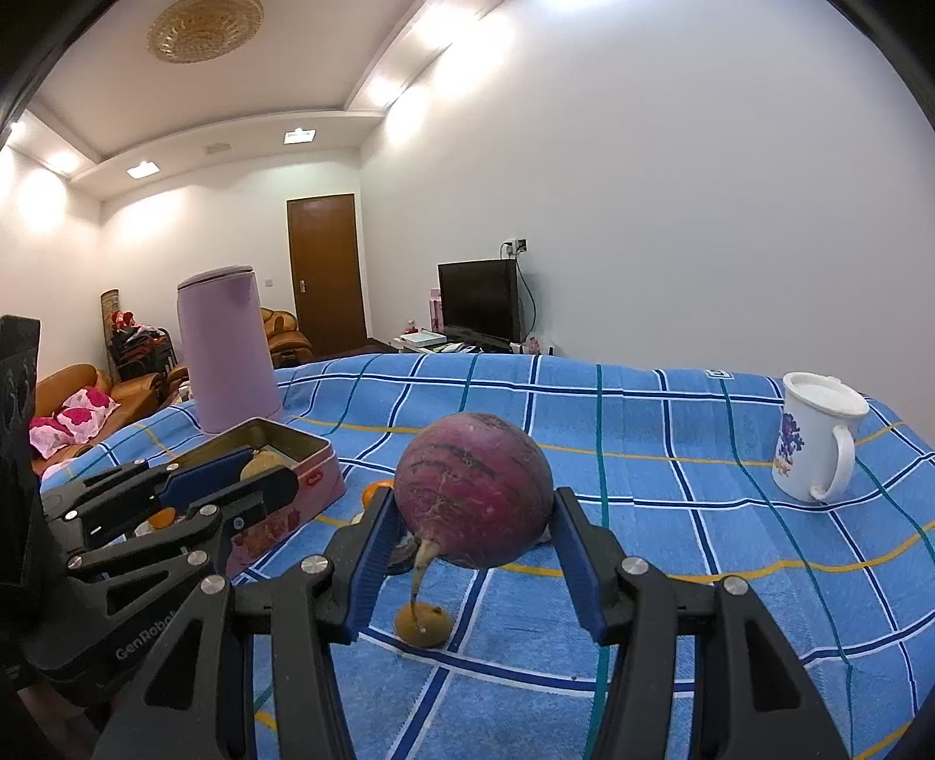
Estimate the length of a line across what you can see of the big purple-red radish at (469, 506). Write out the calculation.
Actual size ≈ 4.7 cm
Endpoints: (435, 422), (494, 567)
Apparent size = √((494 - 435)² + (567 - 422)²) = 157 px
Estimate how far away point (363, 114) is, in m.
2.74
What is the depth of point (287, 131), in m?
2.68
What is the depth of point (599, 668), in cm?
13.5
